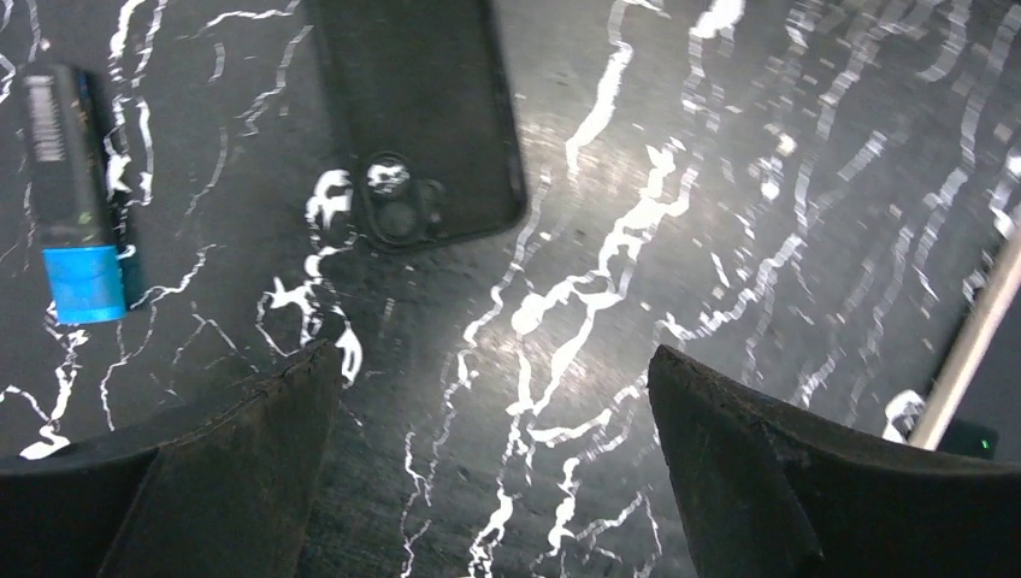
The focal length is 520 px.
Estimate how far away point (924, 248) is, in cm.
26.4
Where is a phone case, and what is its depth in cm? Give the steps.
Location: (423, 108)
Endpoints: (337, 131), (509, 95)
Apparent span = sqrt((509 - 337)^2 + (131 - 95)^2) = 176 px
Real span: about 7.7 cm
Depth = focal length * real span / apparent span = 520 * 7.7 / 176 = 22.8 cm
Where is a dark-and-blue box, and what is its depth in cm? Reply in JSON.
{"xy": [65, 194], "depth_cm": 20.9}
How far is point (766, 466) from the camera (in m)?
0.084
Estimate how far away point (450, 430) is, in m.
0.262
